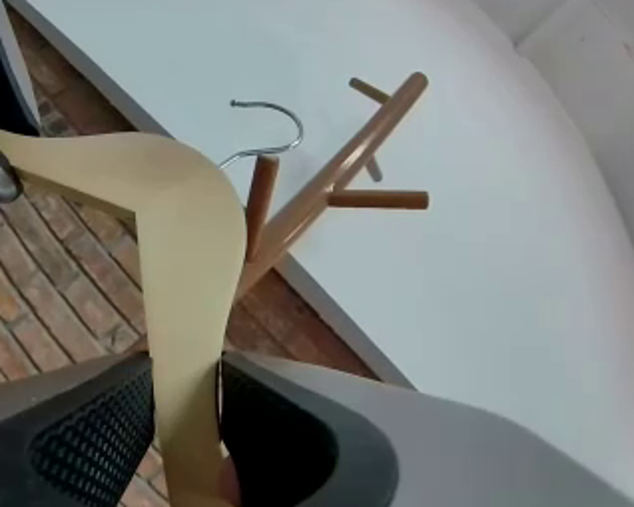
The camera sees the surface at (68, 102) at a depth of 44.0 centimetres.
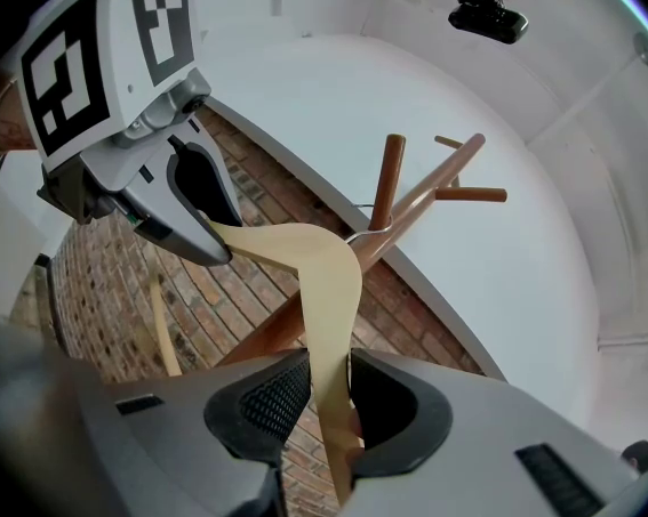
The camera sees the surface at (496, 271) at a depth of 36.0 centimetres.
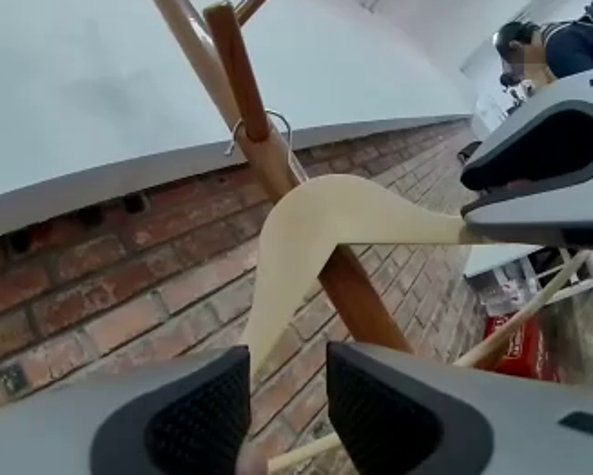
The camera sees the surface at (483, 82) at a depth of 357.4 centimetres.
